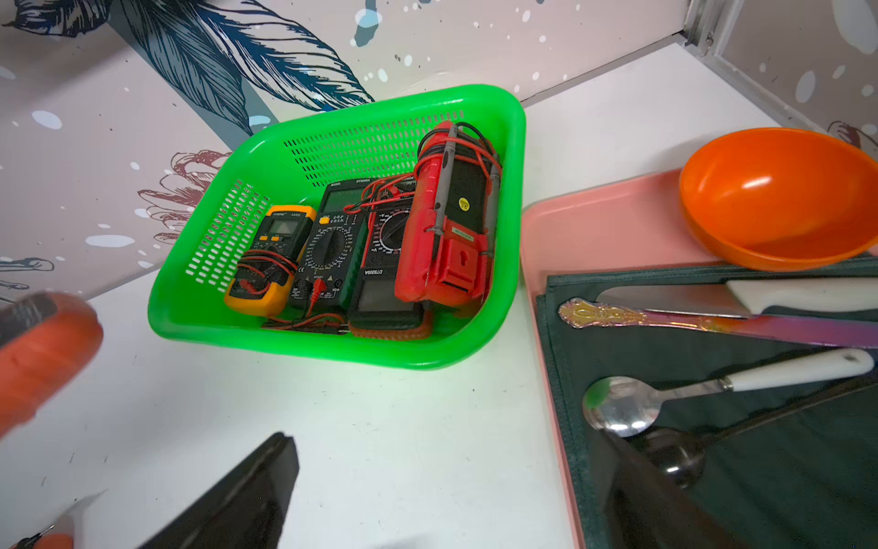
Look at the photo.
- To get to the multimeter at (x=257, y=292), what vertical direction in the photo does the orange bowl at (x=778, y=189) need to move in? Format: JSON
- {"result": "down"}
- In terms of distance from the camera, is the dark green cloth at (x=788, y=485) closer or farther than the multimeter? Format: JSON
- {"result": "closer"}
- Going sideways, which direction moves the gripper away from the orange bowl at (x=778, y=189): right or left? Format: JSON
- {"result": "left"}
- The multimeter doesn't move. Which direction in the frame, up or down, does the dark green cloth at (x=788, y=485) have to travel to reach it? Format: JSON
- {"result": "up"}
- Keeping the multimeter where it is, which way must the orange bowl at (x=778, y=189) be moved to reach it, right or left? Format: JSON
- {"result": "left"}
